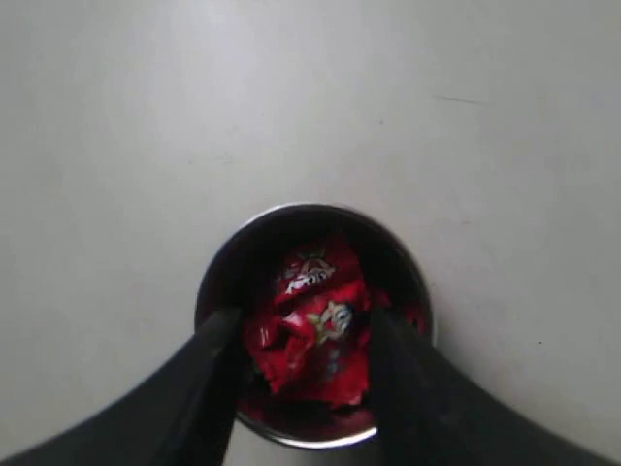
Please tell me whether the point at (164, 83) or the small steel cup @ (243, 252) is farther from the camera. point at (164, 83)
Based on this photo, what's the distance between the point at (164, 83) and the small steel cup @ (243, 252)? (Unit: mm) 135
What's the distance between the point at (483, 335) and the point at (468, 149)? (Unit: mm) 79
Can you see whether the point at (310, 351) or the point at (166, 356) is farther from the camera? point at (166, 356)
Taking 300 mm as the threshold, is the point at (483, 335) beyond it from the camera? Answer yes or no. No
